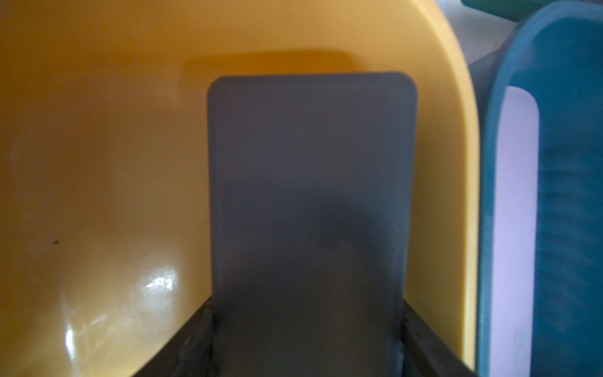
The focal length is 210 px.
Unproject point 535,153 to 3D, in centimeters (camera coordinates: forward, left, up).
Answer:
(15.2, -16.6, 2.2)

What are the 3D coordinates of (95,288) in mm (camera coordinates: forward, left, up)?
(91, 90, -41)

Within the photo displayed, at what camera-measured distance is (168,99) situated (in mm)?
93

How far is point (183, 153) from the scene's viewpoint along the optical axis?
9.7cm

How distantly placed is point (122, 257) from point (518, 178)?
240 millimetres

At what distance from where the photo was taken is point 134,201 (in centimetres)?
9.3

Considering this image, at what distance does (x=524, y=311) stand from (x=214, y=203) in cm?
24.4

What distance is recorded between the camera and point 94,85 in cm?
8.6

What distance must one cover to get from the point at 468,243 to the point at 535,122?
0.140 m

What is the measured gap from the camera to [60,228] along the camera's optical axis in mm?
86

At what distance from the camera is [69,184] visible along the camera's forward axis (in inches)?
3.38

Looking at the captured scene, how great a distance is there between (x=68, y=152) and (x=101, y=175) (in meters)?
0.013

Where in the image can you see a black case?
(310, 179)

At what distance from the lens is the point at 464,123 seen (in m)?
0.070

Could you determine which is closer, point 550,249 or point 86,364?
point 86,364

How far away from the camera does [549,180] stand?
164 millimetres

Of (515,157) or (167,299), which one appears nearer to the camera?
(167,299)

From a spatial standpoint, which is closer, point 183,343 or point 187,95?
point 183,343
